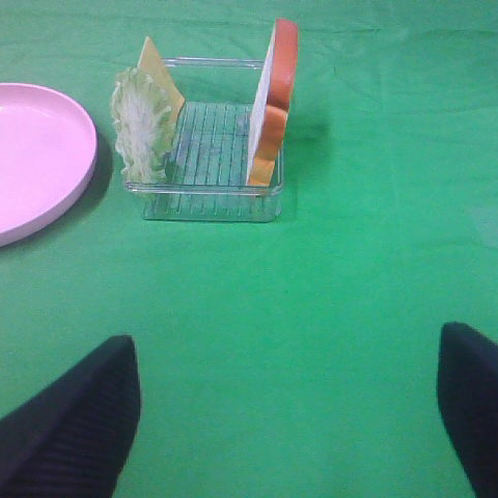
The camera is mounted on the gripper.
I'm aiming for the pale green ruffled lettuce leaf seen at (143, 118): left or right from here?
That's left.

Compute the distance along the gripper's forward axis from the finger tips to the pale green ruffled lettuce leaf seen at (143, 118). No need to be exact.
That'd be 36cm.

